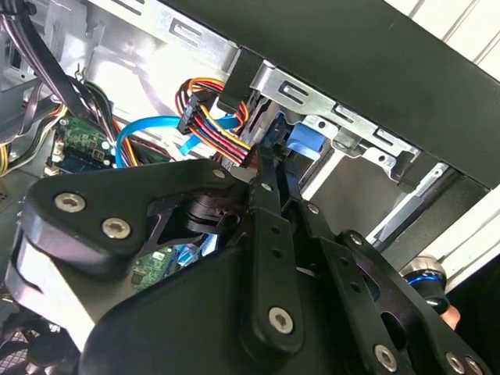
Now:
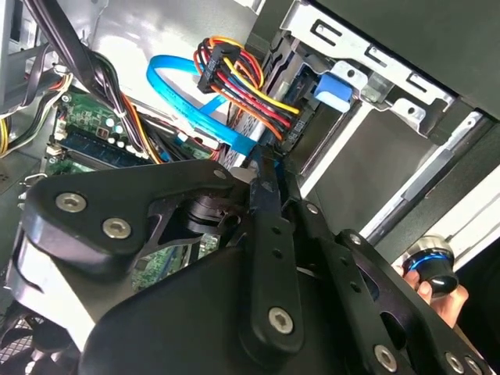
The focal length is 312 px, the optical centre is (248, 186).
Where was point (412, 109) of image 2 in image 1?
[383, 157]
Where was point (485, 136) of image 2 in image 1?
[451, 186]
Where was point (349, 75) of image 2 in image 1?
[320, 126]
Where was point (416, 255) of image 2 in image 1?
[409, 275]
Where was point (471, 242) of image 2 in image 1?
[464, 263]
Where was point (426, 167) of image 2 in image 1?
[397, 211]
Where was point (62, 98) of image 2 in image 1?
[59, 121]
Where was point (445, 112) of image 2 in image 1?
[412, 163]
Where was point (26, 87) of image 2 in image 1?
[22, 116]
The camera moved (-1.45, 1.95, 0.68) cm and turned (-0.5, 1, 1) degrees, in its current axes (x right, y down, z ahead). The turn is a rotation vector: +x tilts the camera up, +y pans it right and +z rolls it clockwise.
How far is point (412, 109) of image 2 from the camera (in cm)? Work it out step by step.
Same point in image 1: (383, 157)
Lens distortion: small
Corrected for the turn = (383, 157) rotated by (0.5, -1, -1) degrees = (376, 152)
Disparity in y = 152 - 109 = 43 px
Pixels from centre = 152 - 186 = -34 px
Depth = (focal length * move down - pixels from centre * move ahead) / disparity = (312 * 1.95 - (-34) * 0.68) / 43 = (608.4 - (-23.12)) / 43 = 631.52 / 43 = 14.7 cm
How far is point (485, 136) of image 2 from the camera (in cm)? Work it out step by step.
Same point in image 1: (451, 186)
Lens distortion: small
Corrected for the turn = (451, 186) rotated by (0.5, -1, -1) degrees = (443, 180)
Disparity in y = 180 - 136 = 44 px
Pixels from centre = 180 - 186 = -6 px
Depth = (focal length * move down - pixels from centre * move ahead) / disparity = (312 * 1.95 - (-6) * 0.68) / 44 = (608.4 - (-4.08)) / 44 = 612.48 / 44 = 13.9 cm
